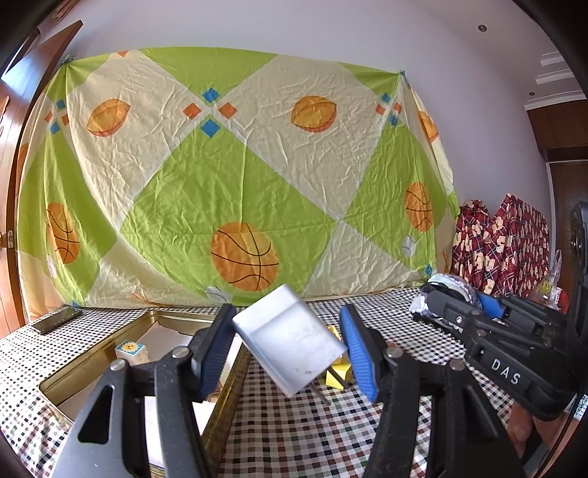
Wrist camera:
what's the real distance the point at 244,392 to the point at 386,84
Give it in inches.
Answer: 36.4
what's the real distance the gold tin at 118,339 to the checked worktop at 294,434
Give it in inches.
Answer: 10.7
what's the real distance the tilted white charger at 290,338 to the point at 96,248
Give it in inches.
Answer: 22.2
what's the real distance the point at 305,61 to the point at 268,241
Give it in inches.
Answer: 21.7
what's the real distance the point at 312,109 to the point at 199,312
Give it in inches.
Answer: 23.2
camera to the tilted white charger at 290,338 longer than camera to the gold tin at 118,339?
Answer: no
